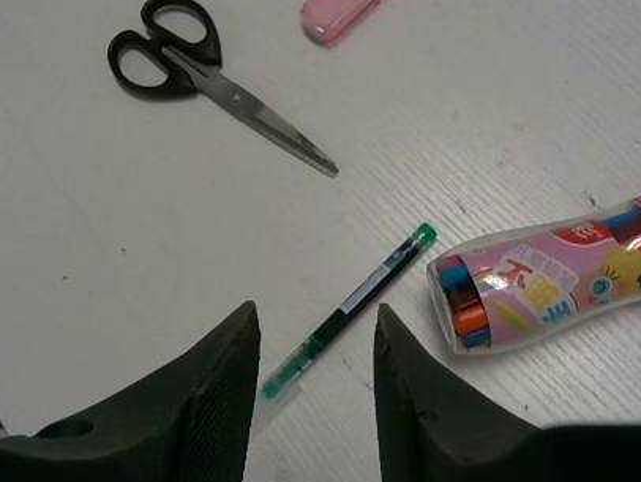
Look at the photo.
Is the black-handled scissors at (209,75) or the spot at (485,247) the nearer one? I'd say the spot at (485,247).
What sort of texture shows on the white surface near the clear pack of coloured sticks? fine parallel lines
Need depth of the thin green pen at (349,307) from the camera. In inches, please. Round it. It's about 12 inches away.
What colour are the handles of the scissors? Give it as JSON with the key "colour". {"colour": "black"}
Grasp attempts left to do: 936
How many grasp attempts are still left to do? 936 grasp attempts
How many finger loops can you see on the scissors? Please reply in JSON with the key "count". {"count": 2}
